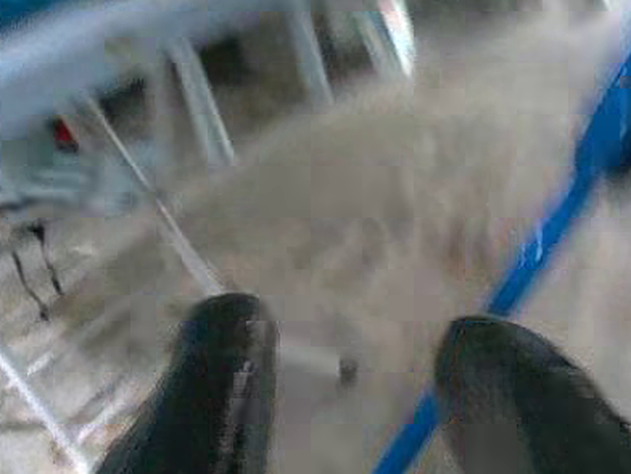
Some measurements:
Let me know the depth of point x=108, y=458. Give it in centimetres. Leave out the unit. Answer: 6.6
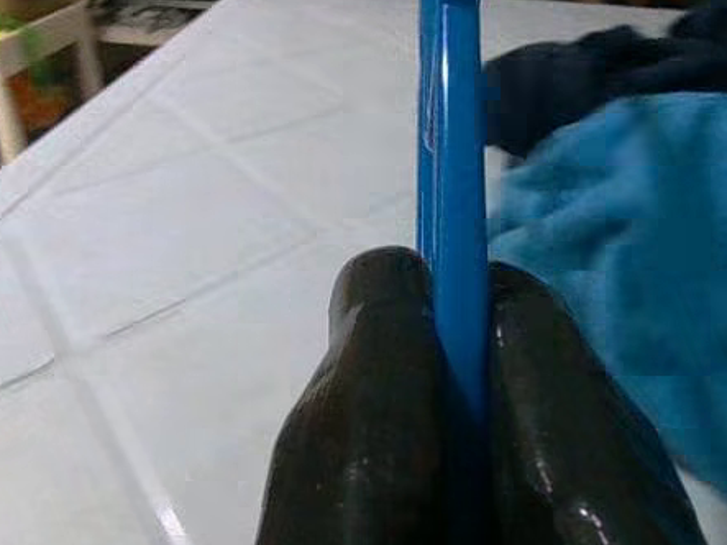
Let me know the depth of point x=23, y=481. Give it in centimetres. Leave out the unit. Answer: 19.0
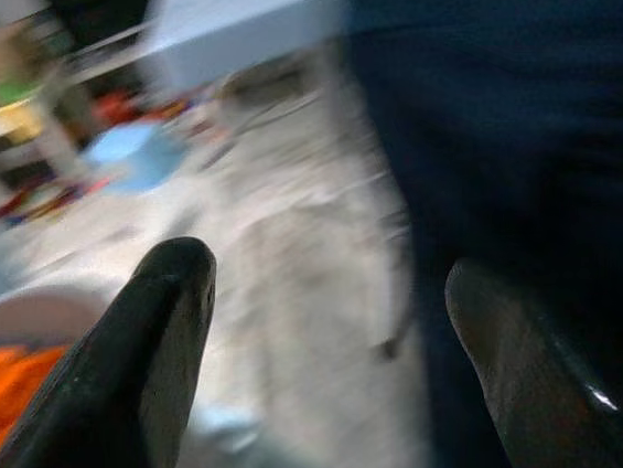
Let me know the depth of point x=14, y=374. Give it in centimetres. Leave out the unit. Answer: 34.9
